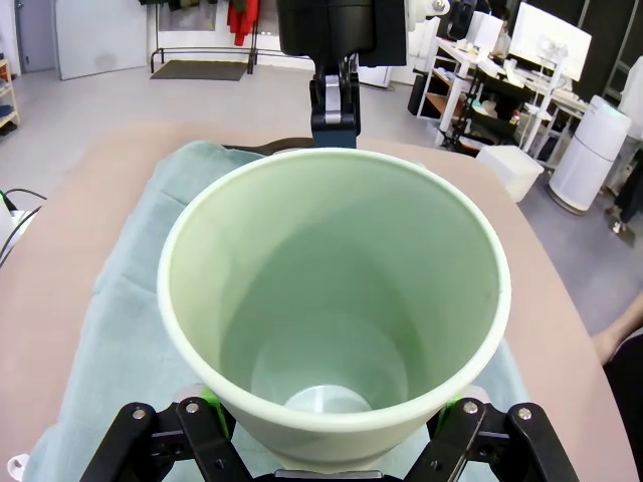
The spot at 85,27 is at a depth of 256.0 cm.
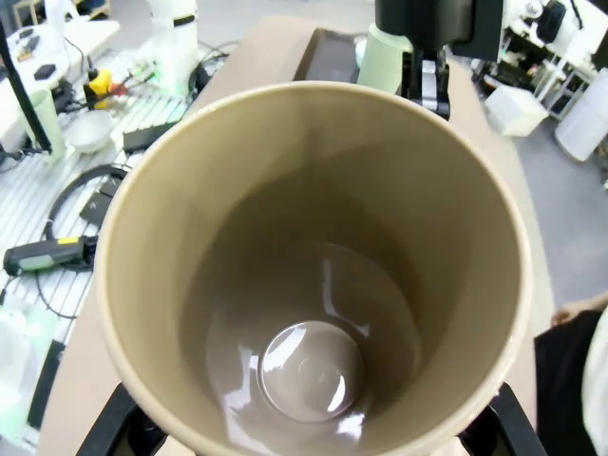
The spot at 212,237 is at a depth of 12.0 cm.
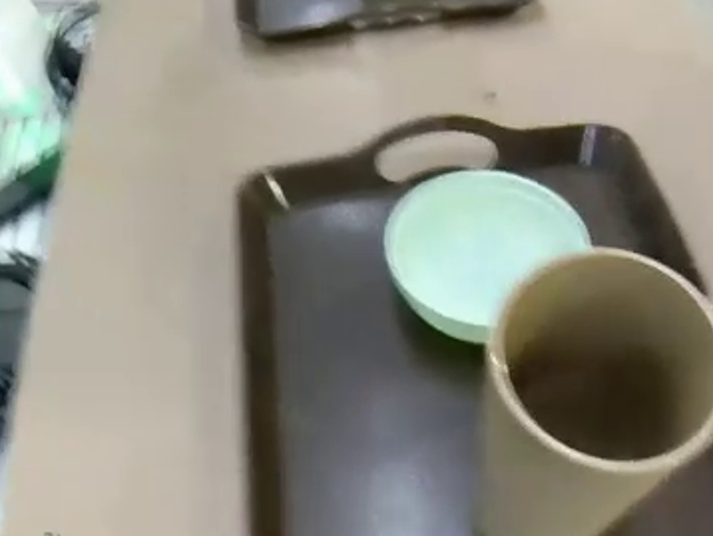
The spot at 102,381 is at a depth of 43.3 cm.
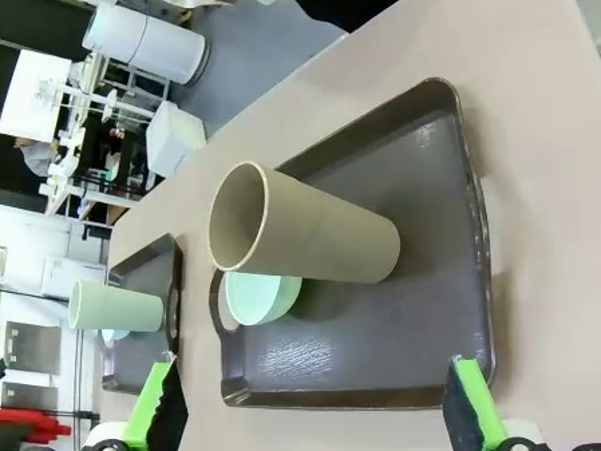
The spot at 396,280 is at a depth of 43.7 cm.
